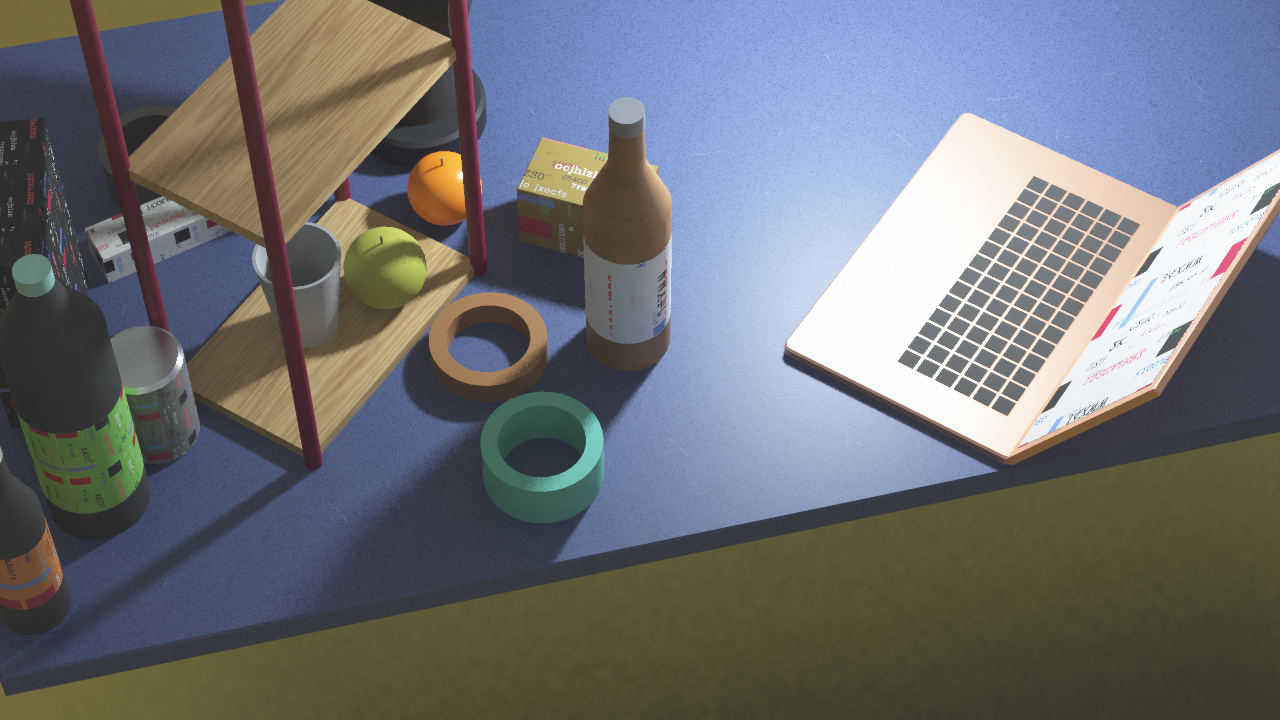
what is distance of point 822,47 to the camera
Answer:
2.55 m, roughly.
what depth is the can at 157,392 at
Answer:
Depth: 2.16 m.
Let me know the depth of the bottle at 71,404.
Answer:
The camera is 2.04 m from the bottle at 71,404.
is the laptop at 1029,291 further away than 5.4 m from cam
Write 1 for yes and 0 for no.
Answer:
0
What is the depth value of point 164,295?
Answer:
About 2.36 m.
Range to point 1262,172?
Answer:
Around 2.27 m.
So how far away from us is point 1089,281 in this picture?
Answer:
2.35 m or so.
What's the depth of point 485,434 in this frame?
Answer:
Looks like 2.20 m.
